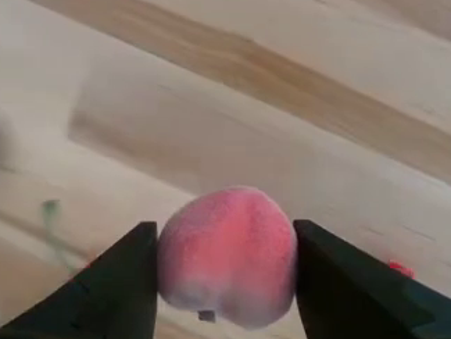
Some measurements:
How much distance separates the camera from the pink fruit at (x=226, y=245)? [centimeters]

9.3 centimeters.

